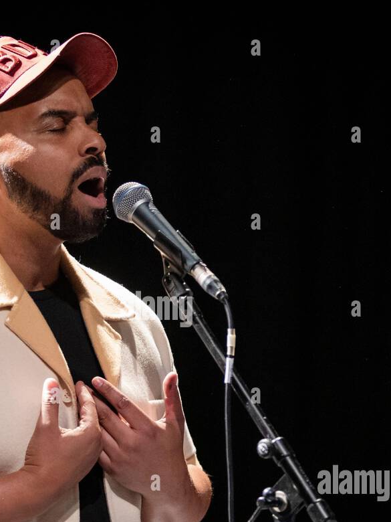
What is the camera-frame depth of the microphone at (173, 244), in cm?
276.7
